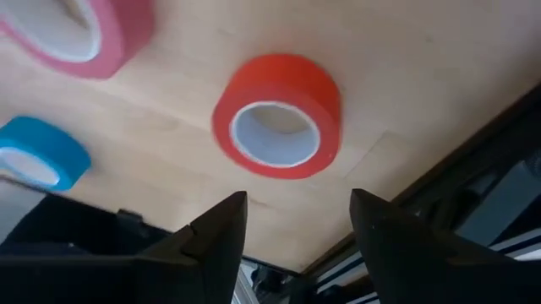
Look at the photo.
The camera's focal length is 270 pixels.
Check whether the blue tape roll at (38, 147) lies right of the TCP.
no

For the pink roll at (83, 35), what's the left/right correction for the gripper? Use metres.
0.094 m left, roughly.

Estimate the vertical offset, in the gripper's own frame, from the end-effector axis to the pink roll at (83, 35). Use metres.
Shift 0.063 m up.

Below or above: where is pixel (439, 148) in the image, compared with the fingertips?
Pixel (439, 148) appears above the fingertips in the image.

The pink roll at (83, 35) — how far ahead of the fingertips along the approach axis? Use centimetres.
That'd be 3.6 cm.

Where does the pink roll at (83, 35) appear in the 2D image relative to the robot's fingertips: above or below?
In the 2D image, the pink roll at (83, 35) is above the robot's fingertips.

